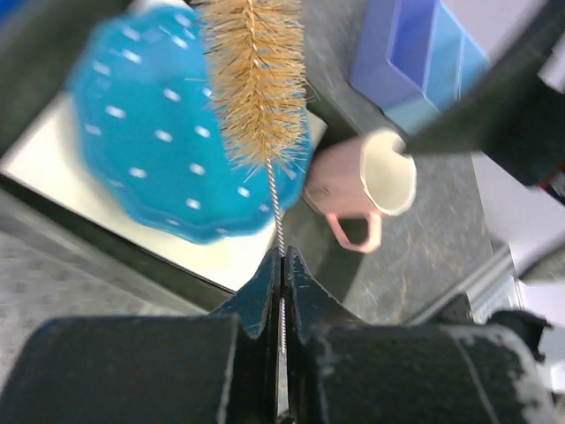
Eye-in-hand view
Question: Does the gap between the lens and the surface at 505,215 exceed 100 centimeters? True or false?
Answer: False

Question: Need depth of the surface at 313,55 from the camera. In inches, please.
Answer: 17.7 inches

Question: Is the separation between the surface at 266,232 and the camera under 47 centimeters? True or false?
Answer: True

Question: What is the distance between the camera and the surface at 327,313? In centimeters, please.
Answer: 8.0 centimeters

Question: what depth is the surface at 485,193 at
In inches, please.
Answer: 26.7 inches

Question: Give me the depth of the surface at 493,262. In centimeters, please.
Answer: 67.1 centimeters

